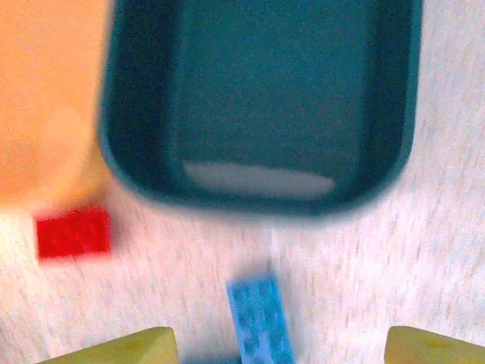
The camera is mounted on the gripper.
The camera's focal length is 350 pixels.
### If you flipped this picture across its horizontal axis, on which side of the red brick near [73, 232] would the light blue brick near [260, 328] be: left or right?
right

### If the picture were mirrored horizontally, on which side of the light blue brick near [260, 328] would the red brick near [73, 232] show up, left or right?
right

